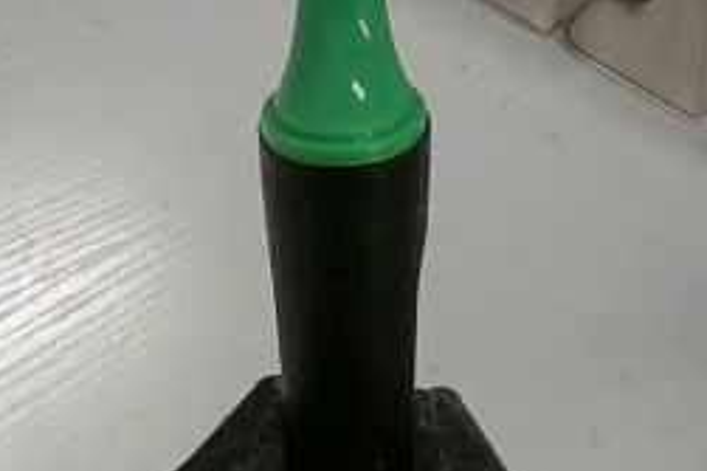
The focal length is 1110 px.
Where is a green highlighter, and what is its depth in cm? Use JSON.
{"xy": [347, 128], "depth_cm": 10.2}
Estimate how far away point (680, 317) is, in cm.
42.2
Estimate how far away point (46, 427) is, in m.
0.292
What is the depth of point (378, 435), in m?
0.119
